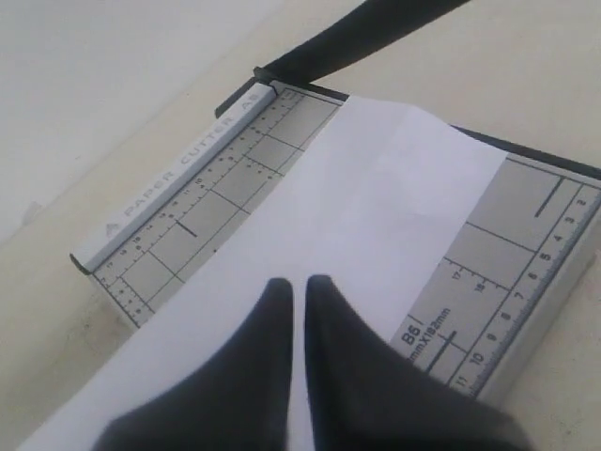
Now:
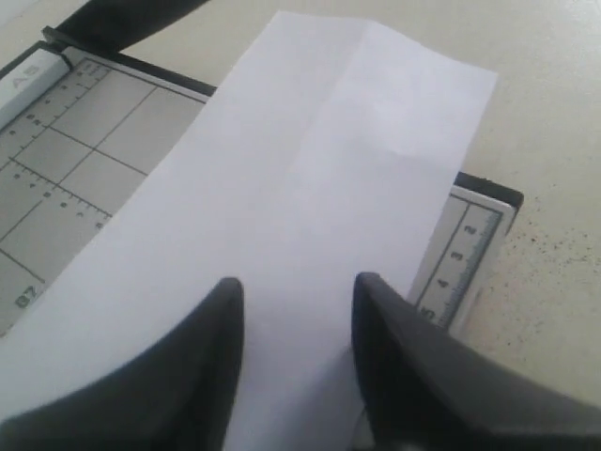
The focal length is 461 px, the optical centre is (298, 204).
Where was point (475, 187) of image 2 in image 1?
[586, 172]
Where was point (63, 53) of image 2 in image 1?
[271, 84]
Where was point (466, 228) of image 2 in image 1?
[578, 202]
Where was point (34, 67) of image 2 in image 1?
[254, 95]
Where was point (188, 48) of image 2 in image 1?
[351, 77]
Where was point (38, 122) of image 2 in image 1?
[258, 132]
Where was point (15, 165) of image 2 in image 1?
[247, 159]
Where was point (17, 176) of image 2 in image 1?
[249, 166]
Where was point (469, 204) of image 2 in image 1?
[581, 184]
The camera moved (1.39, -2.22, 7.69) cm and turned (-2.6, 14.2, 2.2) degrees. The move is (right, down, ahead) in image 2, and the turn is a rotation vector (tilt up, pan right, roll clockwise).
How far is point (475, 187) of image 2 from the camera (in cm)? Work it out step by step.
Same point in image 1: (586, 172)
Lens distortion: small
Corrected for the turn = (586, 172) rotated by (2.6, -14.2, -2.2) degrees = (445, 148)
Disparity in y = 148 - 187 = -39 px
Pixels from centre = 148 - 204 = -56 px
Depth = (focal length * move down - pixels from centre * move ahead) / disparity = (461 * (-2.22) - (-56) * 7.69) / (-39) = (-1023.42 - (-430.64)) / (-39) = -592.78 / (-39) = 15.2 cm
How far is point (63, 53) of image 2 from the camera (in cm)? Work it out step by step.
Same point in image 1: (271, 84)
Lens distortion: small
Corrected for the turn = (271, 84) rotated by (2.6, -14.2, -2.2) degrees = (146, 58)
Disparity in x = 146 - 63 = 83 px
Pixels from centre = 146 - 298 = -152 px
Depth = (focal length * move right - pixels from centre * move ahead) / disparity = (461 * 1.39 - (-152) * 7.69) / 83 = (640.79 - (-1168.88)) / 83 = 1809.67 / 83 = 21.8 cm
